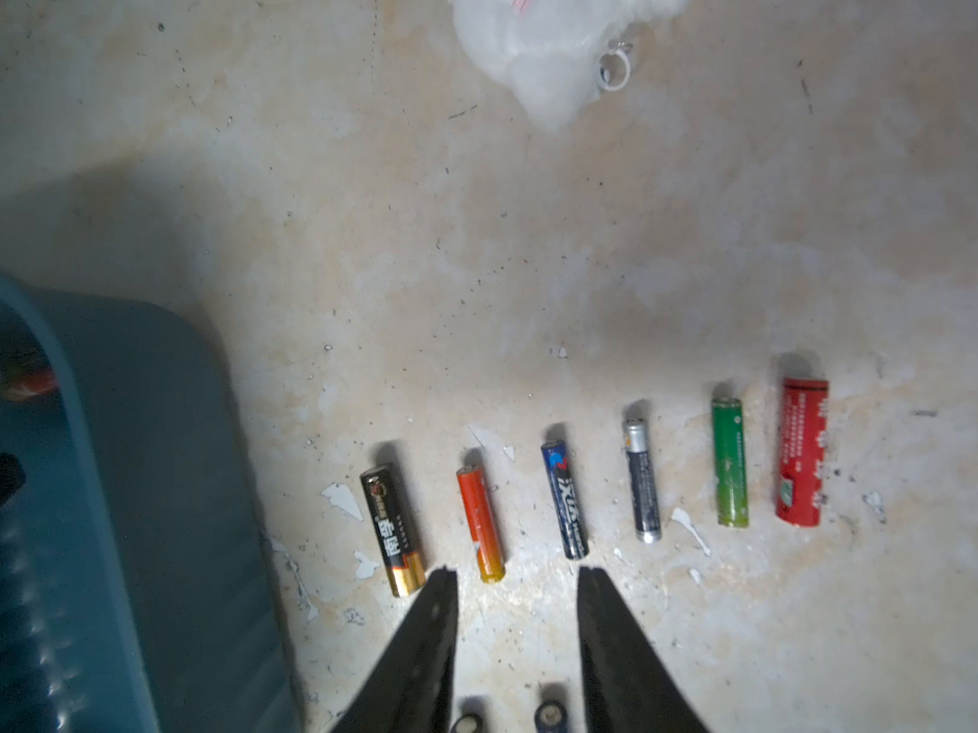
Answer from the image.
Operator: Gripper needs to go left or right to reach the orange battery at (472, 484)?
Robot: left
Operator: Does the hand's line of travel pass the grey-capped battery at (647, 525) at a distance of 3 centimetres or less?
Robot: no
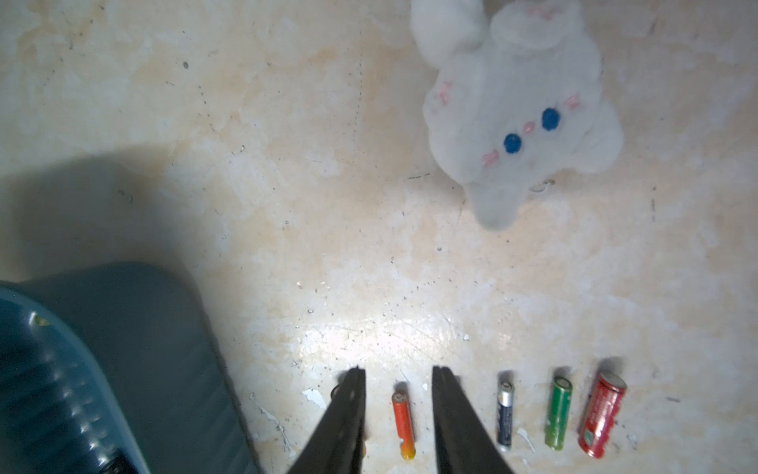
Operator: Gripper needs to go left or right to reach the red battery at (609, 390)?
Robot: right
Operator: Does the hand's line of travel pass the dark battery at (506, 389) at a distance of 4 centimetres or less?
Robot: no
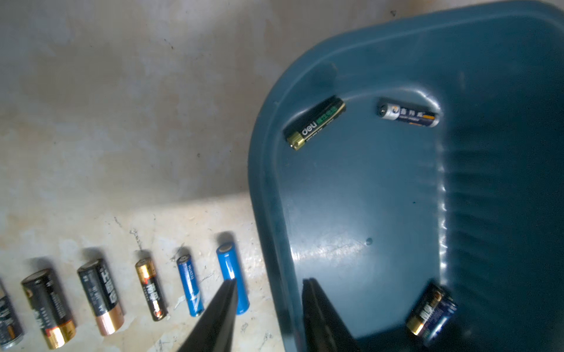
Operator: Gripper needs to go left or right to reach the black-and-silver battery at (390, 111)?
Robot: right
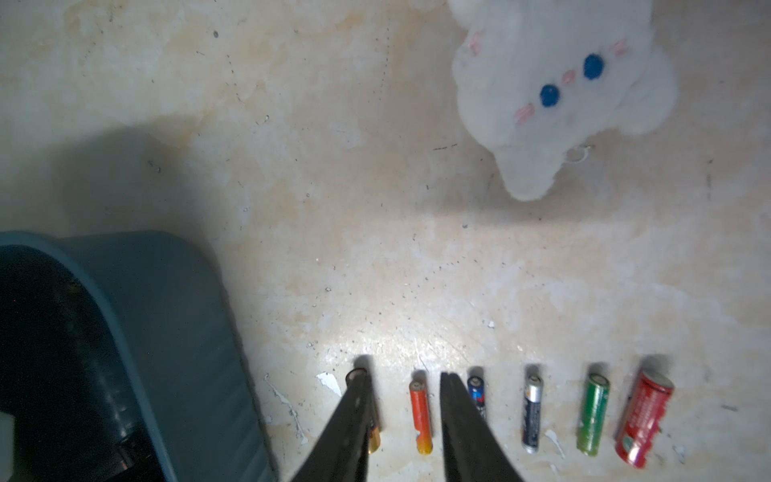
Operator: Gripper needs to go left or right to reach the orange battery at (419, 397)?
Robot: right
